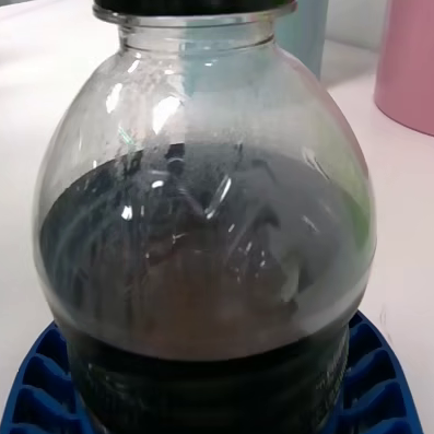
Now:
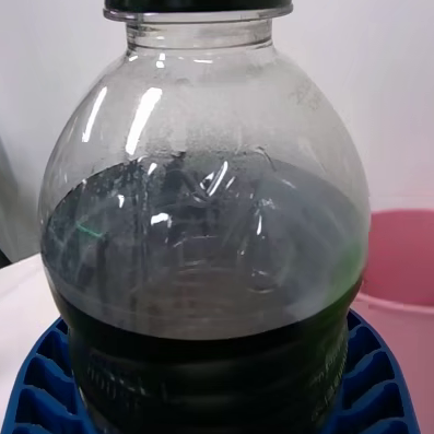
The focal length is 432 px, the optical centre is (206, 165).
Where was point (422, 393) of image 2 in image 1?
out of view
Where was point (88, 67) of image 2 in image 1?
out of view
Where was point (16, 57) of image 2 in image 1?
out of view
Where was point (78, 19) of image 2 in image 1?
out of view
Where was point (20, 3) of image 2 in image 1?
out of view
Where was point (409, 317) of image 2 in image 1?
out of view
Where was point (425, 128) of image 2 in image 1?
out of view
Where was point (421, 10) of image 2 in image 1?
out of view
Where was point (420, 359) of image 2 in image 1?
out of view
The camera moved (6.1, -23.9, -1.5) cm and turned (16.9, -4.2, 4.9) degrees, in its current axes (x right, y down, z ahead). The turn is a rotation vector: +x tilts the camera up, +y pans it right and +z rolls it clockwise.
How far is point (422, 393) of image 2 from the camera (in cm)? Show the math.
Match in image 1: out of view, so can't triangulate
Depth by eye: about 29.0 cm
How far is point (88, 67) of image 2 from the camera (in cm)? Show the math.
Match in image 1: out of view, so can't triangulate
Depth by eye: about 92.8 cm
